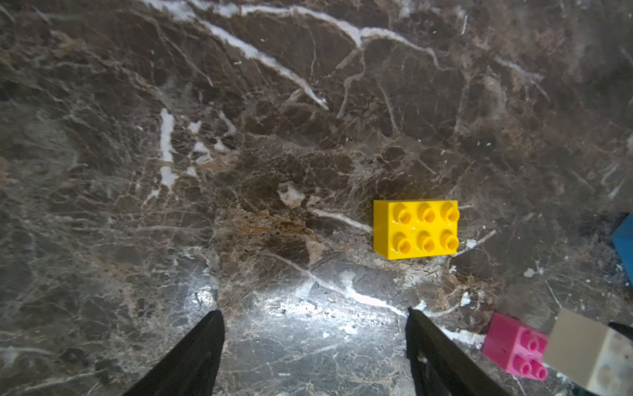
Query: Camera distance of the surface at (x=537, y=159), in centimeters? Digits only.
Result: 17.4
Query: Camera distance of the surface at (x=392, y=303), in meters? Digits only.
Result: 0.154
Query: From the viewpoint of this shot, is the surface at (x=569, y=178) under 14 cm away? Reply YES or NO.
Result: NO.
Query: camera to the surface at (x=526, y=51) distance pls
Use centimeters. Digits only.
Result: 16.7
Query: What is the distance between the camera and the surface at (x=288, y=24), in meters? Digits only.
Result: 0.130
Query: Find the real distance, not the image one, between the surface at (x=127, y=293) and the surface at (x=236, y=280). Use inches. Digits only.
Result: 2.2
